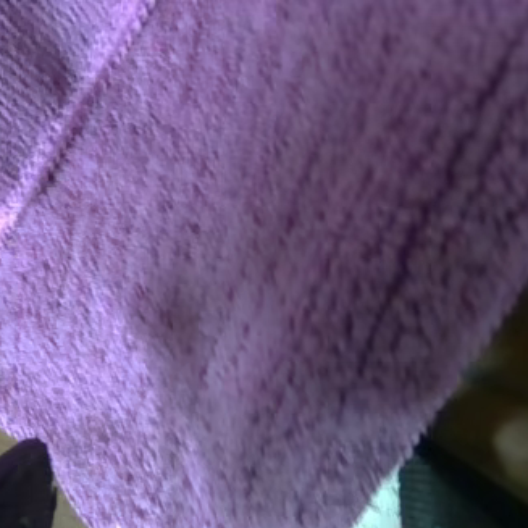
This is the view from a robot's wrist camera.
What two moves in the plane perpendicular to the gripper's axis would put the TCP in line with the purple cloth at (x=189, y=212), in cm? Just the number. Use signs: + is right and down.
[-0.6, -4.2]

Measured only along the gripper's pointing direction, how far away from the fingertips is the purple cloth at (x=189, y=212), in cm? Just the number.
2.6

